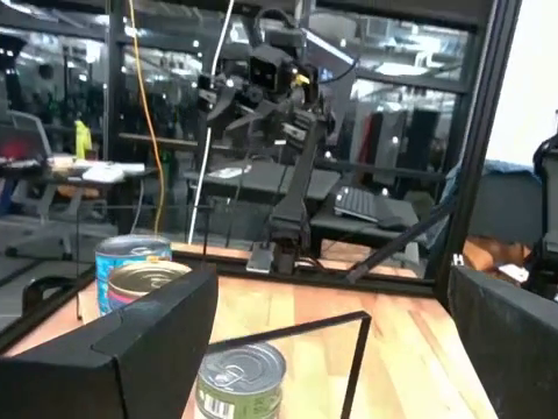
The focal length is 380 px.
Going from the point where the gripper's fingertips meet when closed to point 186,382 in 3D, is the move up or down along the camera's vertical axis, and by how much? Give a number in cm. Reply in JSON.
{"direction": "down", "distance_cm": 1.8}

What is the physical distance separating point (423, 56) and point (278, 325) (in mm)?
3406

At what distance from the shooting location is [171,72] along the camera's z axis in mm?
3485

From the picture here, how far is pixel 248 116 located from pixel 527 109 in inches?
139.47

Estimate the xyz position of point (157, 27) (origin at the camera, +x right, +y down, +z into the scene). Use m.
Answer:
(-1.075, -1.619, 3.430)

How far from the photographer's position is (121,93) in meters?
3.498

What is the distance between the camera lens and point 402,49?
11.019 ft

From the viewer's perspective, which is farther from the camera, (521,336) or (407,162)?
(407,162)

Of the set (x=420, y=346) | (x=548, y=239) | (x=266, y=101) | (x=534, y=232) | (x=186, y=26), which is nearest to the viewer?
(x=266, y=101)

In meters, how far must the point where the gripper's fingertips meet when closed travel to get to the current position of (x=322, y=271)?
0.771

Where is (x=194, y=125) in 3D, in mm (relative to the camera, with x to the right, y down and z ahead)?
(-778, -784, 3576)

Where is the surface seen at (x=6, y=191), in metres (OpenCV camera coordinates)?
(-2.234, -0.147, 3.224)

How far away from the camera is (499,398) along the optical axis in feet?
0.273

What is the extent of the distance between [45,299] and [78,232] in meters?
2.677

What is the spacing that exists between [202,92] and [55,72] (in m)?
3.696

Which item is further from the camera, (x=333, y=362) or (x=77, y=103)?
(x=77, y=103)

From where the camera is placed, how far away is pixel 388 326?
68.0 centimetres

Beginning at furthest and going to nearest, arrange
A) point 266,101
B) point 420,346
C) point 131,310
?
point 420,346, point 266,101, point 131,310

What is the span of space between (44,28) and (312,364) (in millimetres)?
4020

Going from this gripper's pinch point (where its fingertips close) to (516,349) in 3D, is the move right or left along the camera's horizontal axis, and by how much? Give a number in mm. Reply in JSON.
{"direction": "right", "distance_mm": 34}

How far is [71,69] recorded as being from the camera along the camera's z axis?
3517 millimetres

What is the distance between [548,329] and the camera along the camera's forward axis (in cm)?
6.8

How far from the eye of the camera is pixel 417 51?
334.7 centimetres

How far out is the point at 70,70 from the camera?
11.550 ft

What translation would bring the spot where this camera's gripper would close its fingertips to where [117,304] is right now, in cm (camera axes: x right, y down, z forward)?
(-17.1, 7.1, 26.2)

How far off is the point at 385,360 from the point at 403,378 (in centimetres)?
4.6

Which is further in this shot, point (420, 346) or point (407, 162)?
point (407, 162)
